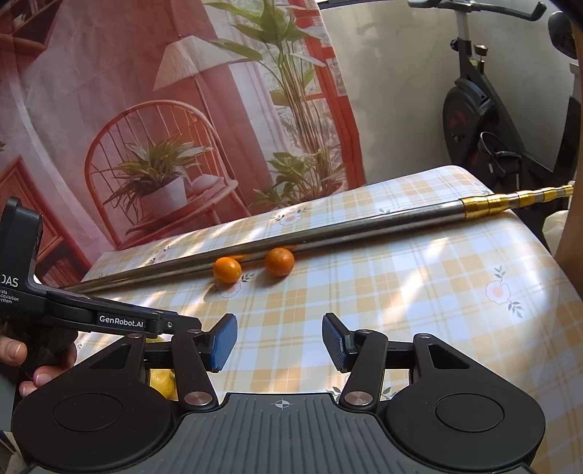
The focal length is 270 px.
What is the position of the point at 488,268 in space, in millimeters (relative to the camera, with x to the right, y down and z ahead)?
(231, 15, 235)

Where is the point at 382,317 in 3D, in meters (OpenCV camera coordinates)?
(0.101, 0.061, 0.249)

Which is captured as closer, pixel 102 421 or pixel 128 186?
pixel 102 421

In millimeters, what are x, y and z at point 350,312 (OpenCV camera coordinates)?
(73, 59, 268)

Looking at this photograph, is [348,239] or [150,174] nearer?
[348,239]

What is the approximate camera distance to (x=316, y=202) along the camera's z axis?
473 mm

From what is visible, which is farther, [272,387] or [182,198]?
[182,198]

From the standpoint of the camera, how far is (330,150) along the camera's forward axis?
2.938ft

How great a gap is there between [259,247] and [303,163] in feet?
1.970

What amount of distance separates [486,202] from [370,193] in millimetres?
203

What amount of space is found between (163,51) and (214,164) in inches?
14.99

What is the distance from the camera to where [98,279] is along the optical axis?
0.482 meters

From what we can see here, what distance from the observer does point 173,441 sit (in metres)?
0.043

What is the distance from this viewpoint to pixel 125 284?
0.458m

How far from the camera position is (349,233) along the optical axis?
337mm

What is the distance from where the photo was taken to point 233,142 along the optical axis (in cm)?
75.6

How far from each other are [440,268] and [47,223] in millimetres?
912

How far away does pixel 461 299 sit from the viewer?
225mm

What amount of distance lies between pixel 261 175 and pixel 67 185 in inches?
23.79

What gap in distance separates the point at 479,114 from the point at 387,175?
0.675 m

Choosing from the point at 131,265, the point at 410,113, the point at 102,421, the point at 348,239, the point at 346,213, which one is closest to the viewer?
the point at 102,421

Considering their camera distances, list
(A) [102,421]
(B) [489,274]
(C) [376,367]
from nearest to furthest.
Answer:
(A) [102,421], (C) [376,367], (B) [489,274]

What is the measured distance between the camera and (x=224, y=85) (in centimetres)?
65.7
